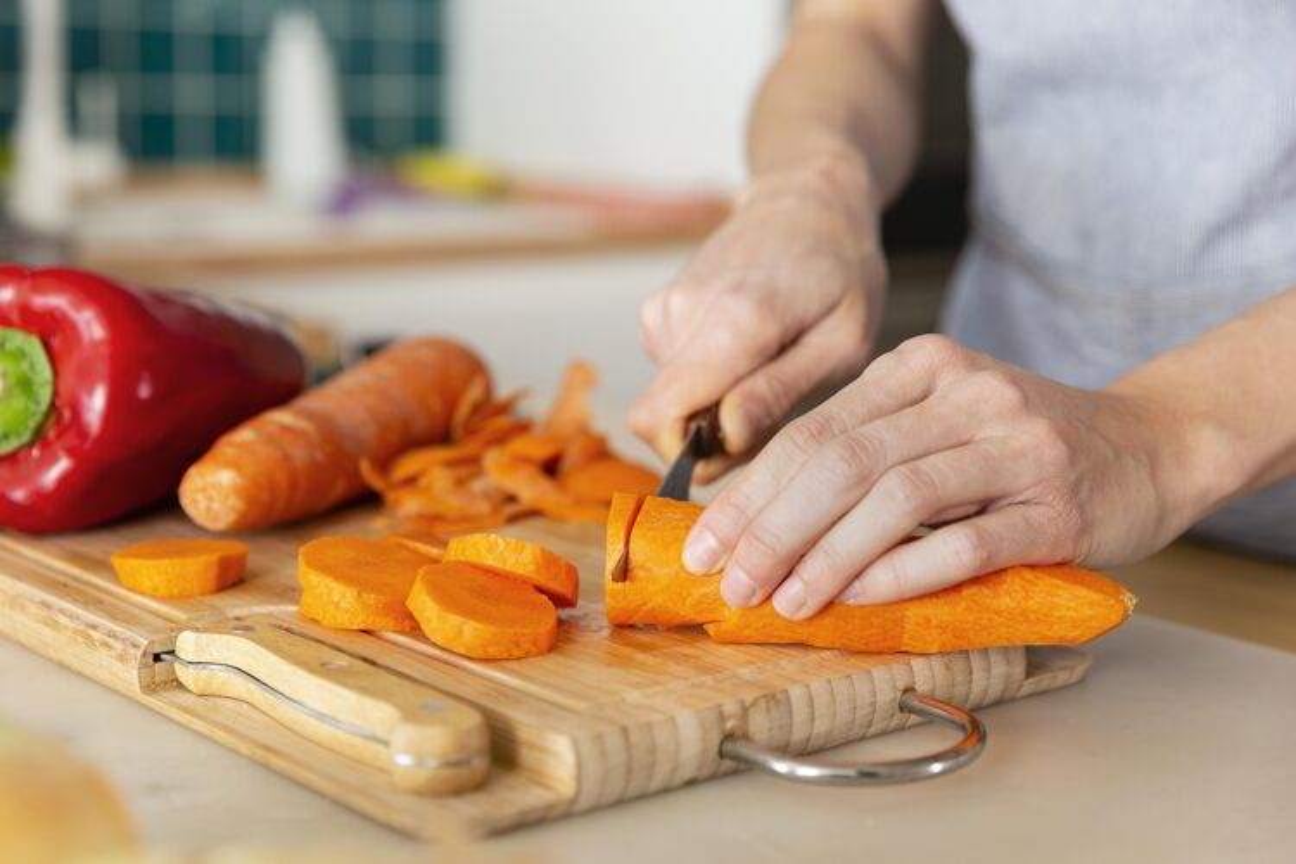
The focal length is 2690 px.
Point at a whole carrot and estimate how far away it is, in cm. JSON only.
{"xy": [329, 438], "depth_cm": 90.7}
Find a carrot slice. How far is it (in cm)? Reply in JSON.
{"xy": [482, 612], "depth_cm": 74.6}
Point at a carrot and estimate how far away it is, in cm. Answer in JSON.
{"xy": [854, 626], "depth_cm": 74.9}
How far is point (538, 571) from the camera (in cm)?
76.9
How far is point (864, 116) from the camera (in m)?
1.053
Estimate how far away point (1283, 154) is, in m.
0.969
